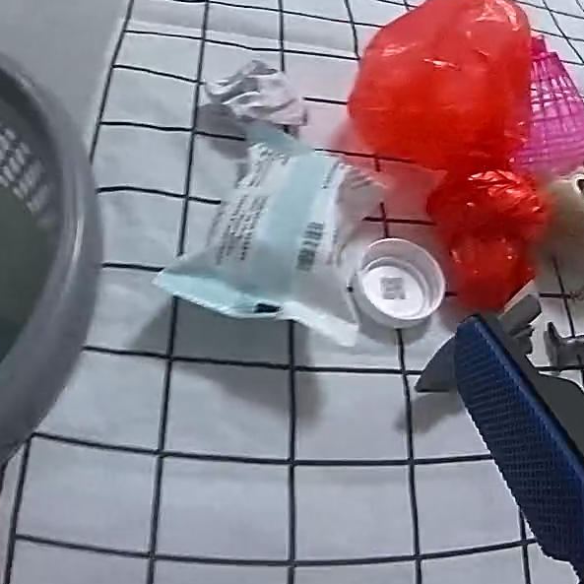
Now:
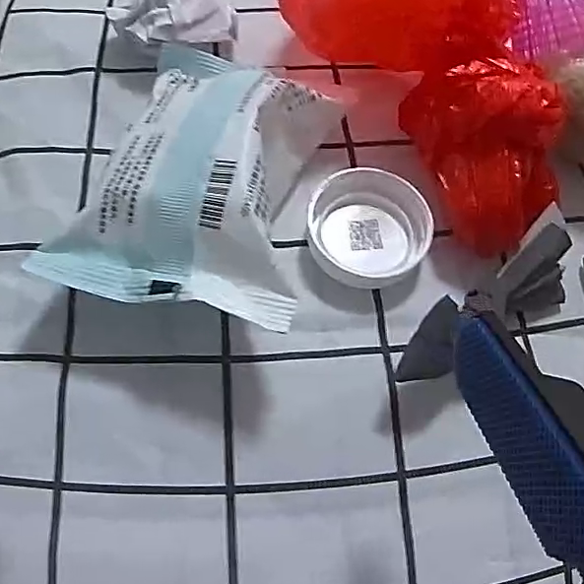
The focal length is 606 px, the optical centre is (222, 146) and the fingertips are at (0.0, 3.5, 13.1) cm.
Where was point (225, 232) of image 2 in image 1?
[314, 275]
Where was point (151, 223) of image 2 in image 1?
[259, 261]
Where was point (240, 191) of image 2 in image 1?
[326, 247]
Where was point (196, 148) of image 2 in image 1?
[294, 211]
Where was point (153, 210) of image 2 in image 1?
[262, 252]
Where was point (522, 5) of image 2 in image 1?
[528, 132]
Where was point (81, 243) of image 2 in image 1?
[200, 270]
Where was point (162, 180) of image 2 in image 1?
[270, 231]
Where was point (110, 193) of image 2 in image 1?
[228, 236]
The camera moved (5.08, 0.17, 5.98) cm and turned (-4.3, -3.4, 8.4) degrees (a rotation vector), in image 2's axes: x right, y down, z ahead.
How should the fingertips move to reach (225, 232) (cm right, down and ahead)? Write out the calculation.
In image 1: (314, 275)
Lens distortion: small
Corrected for the turn = (314, 275) rotated by (4.3, 3.4, -8.4) degrees = (364, 212)
Parallax in x = 364 - 225 = 139 px
Pixels from centre = 364 - 222 = 142 px
Depth = (focal length * move right - pixels from centre * move ahead) / parallax = (606 * 5.08 - 142 * 5.98) / 139 = (3078.48 - 849.16) / 139 = 2229.32 / 139 = 16.0 cm
Right of the camera = (x - centre x) * depth / focal length = (225 - 222) * 16.0 / 606 = 0.1 cm
Down from the camera = (y - centre y) * depth / focal length = (232 - 146) * 16.0 / 606 = 2.3 cm
From the fingertips = (right, down, depth) - fingertips = (0.1, 2.3, 16.0) - (0.0, 3.5, 13.1) = (0.1, -1.2, 2.9) cm
Between the fingers? no
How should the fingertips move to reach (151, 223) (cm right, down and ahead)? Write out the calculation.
In image 1: (259, 261)
Lens distortion: small
Corrected for the turn = (259, 261) rotated by (4.3, 3.4, -8.4) degrees = (308, 206)
Parallax in x = 308 - 151 = 157 px
Pixels from centre = 308 - 222 = 86 px
Depth = (focal length * move right - pixels from centre * move ahead) / parallax = (606 * 5.08 - 86 * 5.98) / 157 = (3078.48 - 514.28) / 157 = 2564.2 / 157 = 16.3 cm
Right of the camera = (x - centre x) * depth / focal length = (151 - 222) * 16.3 / 606 = -1.9 cm
Down from the camera = (y - centre y) * depth / focal length = (223 - 146) * 16.3 / 606 = 2.1 cm
From the fingertips = (right, down, depth) - fingertips = (-1.9, 2.1, 16.3) - (0.0, 3.5, 13.1) = (-1.9, -1.4, 3.2) cm
Between the fingers? no
